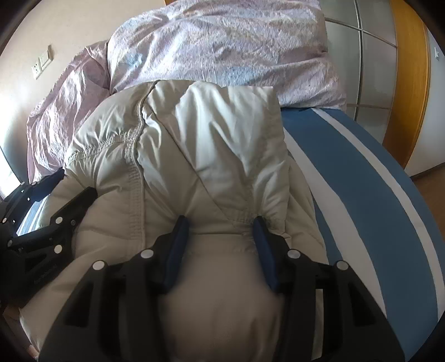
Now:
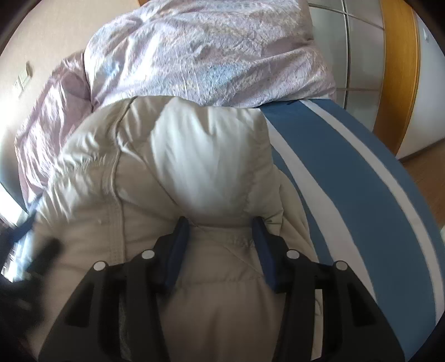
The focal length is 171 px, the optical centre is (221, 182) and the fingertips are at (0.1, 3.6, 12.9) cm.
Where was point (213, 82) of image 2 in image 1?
[231, 82]
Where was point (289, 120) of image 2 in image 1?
[301, 126]
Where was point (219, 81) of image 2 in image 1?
[236, 82]
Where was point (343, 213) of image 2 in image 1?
[352, 214]
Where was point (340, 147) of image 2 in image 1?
[346, 152]
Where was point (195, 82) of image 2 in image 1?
[214, 81]
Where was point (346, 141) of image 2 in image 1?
[352, 147]
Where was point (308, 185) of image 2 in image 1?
[318, 185]
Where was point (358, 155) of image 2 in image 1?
[363, 160]
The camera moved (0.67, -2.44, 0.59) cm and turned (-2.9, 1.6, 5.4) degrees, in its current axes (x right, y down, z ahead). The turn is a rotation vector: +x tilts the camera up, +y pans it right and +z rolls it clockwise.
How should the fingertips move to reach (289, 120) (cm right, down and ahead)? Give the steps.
In image 1: (301, 126)
Lens distortion: too large to triangulate
Depth ≈ 28.1 cm
Right of the camera ≈ 12.5 cm
Down from the camera ≈ -11.3 cm
Offset = (right, down, depth) - fingertips = (12.5, -11.3, 28.1) - (0.1, 3.6, 12.9) = (12.4, -14.9, 15.2) cm
Would the fingertips close on that exact spot? no
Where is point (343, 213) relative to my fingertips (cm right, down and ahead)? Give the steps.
In image 1: (352, 214)
Lens distortion: too large to triangulate
Depth ≈ 15.1 cm
Right of the camera ≈ 13.3 cm
Down from the camera ≈ 3.4 cm
Offset = (right, down, depth) - fingertips = (13.3, 3.4, 15.1) - (0.1, 3.6, 12.9) = (13.2, -0.2, 2.2) cm
Would the fingertips close on that exact spot? no
